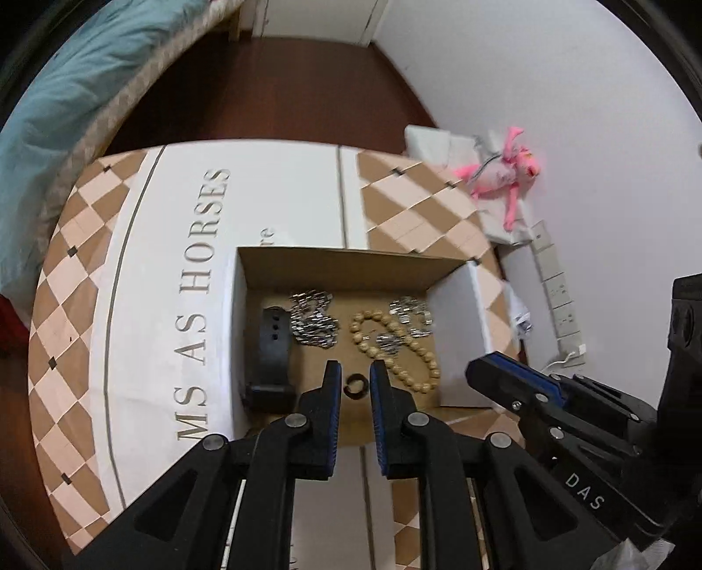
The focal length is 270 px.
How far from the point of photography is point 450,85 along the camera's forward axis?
878 mm

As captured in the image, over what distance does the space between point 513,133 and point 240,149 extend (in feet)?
2.566

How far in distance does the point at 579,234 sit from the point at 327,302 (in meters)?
0.732

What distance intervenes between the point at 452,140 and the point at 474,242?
69.2cm

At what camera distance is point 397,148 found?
103.1 centimetres

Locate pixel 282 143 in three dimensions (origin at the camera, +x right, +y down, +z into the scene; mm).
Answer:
(-86, -188, 281)

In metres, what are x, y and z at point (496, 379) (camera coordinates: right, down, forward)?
(0.077, 0.044, 0.126)

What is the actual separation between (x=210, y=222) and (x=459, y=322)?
0.800 feet

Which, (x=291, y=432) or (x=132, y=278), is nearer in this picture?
(x=291, y=432)

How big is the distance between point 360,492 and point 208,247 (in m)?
0.254

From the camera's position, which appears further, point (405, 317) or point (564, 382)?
point (405, 317)

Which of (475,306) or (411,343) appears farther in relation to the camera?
(411,343)

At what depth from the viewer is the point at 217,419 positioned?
176mm

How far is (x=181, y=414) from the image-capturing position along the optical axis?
167mm

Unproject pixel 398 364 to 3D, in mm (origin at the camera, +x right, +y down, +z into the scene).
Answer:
(40, 58, 230)

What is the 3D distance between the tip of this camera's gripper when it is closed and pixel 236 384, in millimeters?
70

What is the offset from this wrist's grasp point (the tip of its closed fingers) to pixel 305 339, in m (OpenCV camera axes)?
(-0.038, -0.002, 0.082)

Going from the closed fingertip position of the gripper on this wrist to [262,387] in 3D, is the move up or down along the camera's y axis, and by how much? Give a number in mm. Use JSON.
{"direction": "down", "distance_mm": 20}

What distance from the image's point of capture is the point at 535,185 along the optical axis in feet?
2.109

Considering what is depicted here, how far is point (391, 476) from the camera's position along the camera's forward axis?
67mm

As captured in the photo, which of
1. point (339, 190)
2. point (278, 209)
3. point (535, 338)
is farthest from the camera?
point (535, 338)

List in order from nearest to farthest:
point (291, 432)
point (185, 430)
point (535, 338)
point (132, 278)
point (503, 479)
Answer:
point (503, 479) < point (291, 432) < point (185, 430) < point (132, 278) < point (535, 338)

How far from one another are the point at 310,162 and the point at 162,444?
320 mm

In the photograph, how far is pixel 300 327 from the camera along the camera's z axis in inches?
8.46

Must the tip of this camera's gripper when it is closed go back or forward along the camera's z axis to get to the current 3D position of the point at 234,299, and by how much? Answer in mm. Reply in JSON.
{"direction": "forward", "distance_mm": 19}

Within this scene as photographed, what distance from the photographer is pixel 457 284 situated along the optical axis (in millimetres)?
214

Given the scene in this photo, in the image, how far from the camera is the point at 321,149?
0.293m
